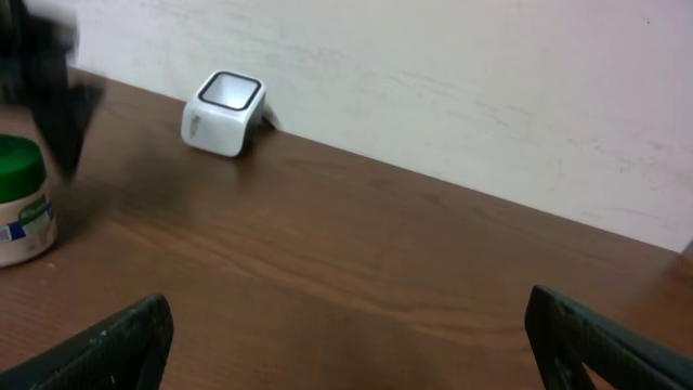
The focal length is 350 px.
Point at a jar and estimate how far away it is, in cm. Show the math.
Pixel: (27, 218)
Edge pixels: (28, 140), (28, 259)
Size in pixels = 259 − 140 = 119 px
Physical size ≈ 9.2 cm
Distance = focal length × physical size ÷ size in pixels = 350 × 9.2 ÷ 119 = 27.1 cm
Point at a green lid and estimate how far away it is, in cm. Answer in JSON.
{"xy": [23, 169], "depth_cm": 24.5}
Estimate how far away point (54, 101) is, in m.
0.221
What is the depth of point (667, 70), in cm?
48.8
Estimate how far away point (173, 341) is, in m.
0.253
